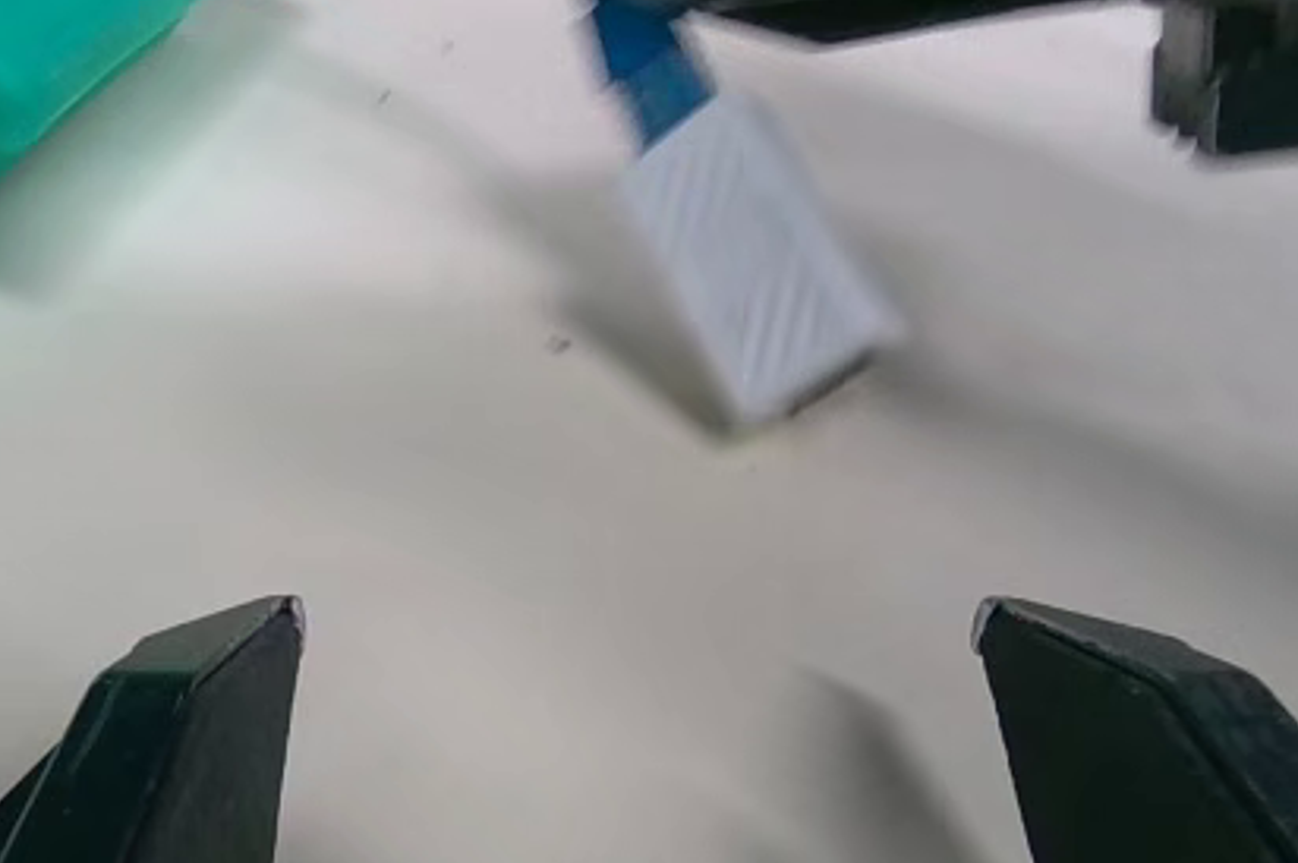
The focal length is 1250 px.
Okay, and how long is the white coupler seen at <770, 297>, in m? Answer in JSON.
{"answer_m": 0.036}
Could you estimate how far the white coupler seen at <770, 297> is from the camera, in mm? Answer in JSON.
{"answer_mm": 149}
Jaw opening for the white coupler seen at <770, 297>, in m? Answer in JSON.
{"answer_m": 0.019}
